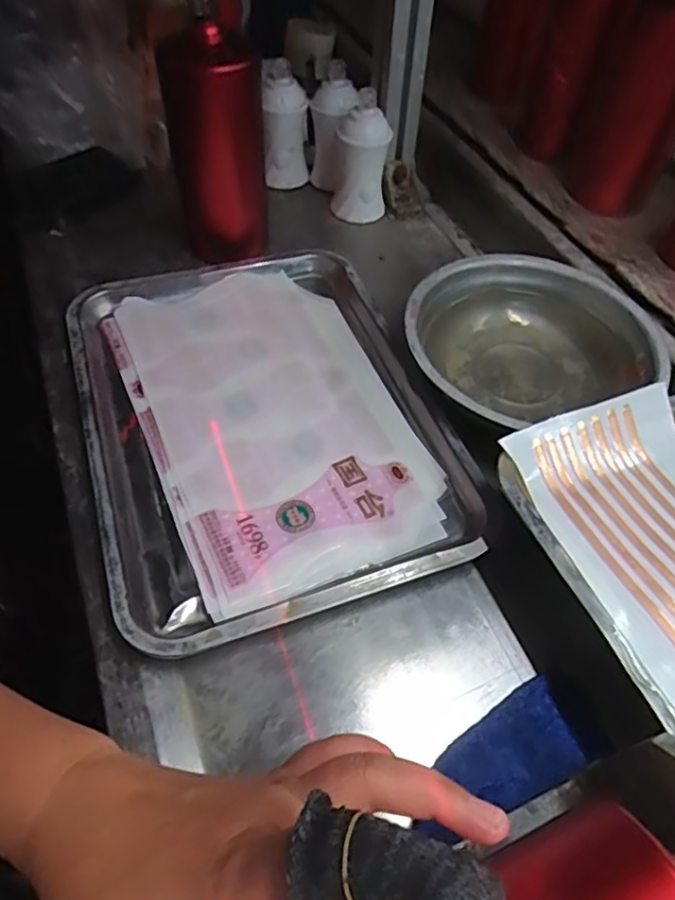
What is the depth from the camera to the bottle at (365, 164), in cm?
61.5
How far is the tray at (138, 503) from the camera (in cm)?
46.0
